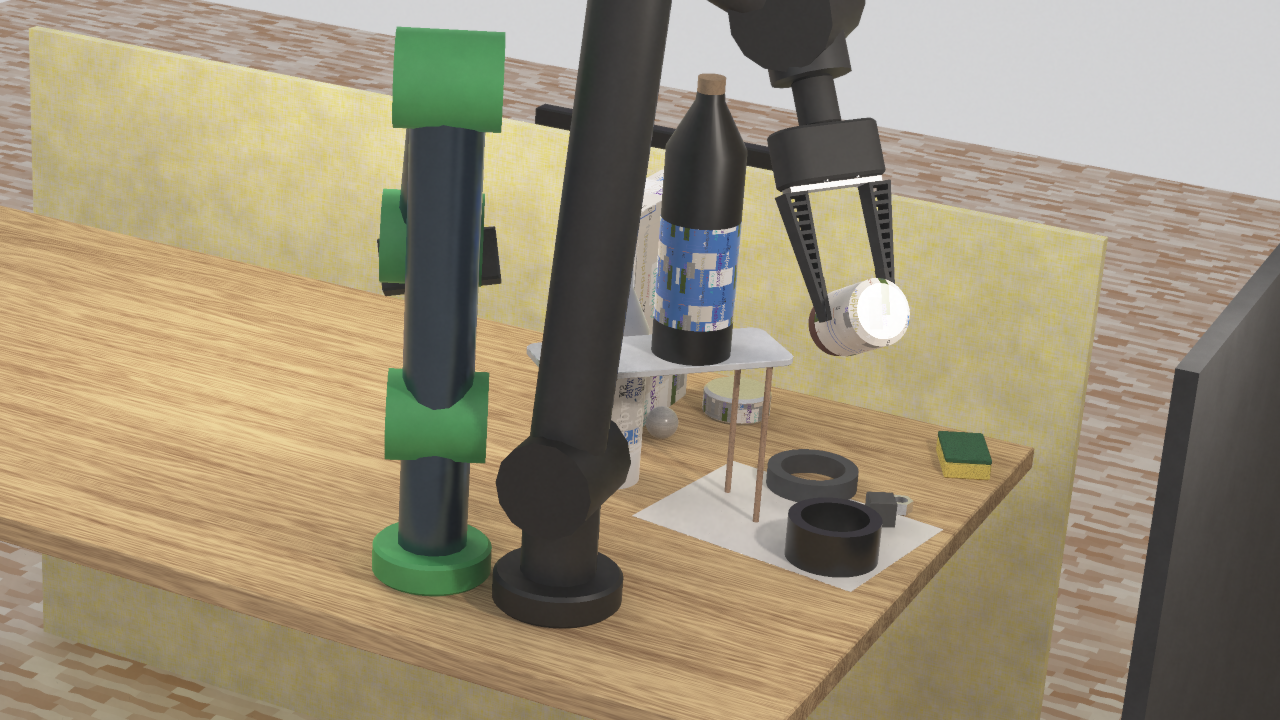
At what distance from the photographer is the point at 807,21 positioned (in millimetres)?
2276

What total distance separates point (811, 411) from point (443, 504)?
70.6cm

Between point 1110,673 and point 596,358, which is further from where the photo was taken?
point 1110,673

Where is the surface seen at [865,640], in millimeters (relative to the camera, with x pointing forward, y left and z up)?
(2522, -234, -291)

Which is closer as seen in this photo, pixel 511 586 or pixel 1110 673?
pixel 511 586

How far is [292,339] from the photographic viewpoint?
3.194 metres

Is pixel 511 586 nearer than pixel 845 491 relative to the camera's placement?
Yes

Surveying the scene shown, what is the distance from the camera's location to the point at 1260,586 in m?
2.567

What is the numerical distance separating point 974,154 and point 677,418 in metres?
4.464

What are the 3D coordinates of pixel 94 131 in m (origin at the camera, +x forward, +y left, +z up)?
(3.731, 0.837, 0.350)

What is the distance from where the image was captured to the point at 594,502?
2.435 m

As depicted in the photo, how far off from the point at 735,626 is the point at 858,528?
0.250 m

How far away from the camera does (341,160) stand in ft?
11.635

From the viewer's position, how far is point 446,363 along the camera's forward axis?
244.5 centimetres

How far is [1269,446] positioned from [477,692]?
1635 millimetres

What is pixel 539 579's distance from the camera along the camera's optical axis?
249.0cm

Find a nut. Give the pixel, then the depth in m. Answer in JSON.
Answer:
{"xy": [904, 505], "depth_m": 2.790}

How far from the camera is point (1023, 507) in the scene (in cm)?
323.1
